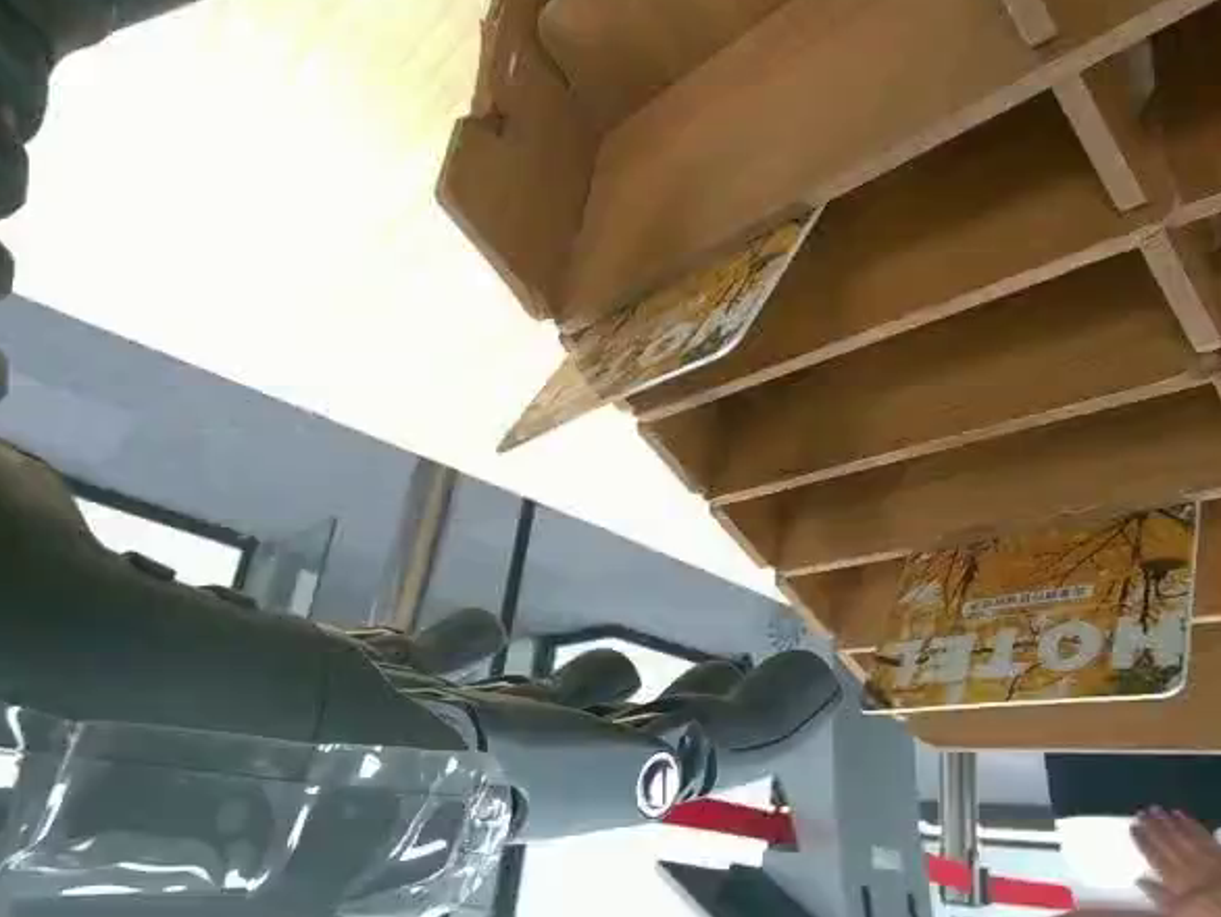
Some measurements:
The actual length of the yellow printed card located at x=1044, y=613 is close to 52 millimeters.
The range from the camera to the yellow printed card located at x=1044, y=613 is 152 millimeters.
